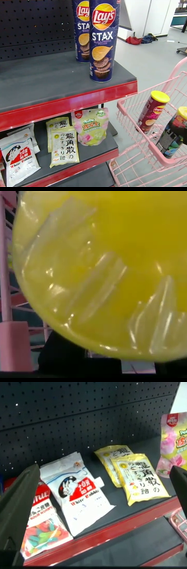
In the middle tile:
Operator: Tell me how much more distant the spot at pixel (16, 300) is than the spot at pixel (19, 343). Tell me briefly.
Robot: Looks like 27.8 cm.
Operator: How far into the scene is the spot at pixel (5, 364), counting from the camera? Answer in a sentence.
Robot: Its depth is about 14.7 cm.
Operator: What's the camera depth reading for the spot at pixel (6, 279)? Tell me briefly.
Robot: Estimated at 17.3 cm.
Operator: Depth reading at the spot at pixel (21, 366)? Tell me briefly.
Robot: Approximately 15.3 cm.
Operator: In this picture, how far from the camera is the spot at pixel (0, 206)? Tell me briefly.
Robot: 20.0 cm from the camera.
